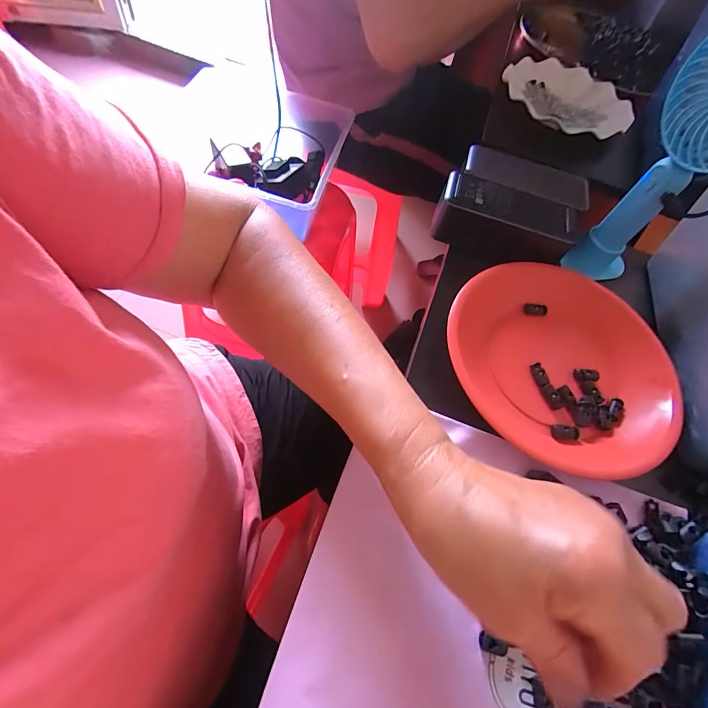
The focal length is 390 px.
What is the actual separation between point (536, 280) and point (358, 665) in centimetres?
33.5

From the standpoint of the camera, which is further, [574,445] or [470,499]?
[574,445]

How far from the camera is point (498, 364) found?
329 millimetres

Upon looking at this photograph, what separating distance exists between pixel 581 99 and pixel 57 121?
69.3 centimetres

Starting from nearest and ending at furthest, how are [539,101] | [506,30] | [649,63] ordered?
[539,101]
[649,63]
[506,30]

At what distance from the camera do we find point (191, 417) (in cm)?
20.9

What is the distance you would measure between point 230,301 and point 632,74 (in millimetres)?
752

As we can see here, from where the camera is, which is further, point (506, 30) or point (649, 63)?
point (506, 30)

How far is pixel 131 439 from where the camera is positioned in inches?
6.68

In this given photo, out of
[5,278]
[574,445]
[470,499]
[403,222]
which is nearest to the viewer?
[5,278]

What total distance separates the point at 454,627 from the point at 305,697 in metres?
0.093

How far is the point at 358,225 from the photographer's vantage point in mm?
1390

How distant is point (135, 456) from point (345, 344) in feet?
0.398

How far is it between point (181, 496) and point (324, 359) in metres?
0.103

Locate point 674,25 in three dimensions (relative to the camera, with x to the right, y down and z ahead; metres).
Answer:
(0.525, -0.537, 0.632)

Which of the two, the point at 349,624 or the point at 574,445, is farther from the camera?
the point at 574,445

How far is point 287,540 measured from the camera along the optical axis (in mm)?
761

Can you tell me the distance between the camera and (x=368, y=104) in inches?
30.10

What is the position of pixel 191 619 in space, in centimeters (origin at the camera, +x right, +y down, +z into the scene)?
(-10.2, 16.6, 24.2)

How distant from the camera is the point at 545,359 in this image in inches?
13.72

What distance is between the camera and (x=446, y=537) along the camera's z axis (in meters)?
0.171

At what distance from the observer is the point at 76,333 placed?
157 millimetres

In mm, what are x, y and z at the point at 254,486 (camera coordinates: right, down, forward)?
(-106, 141, 412)
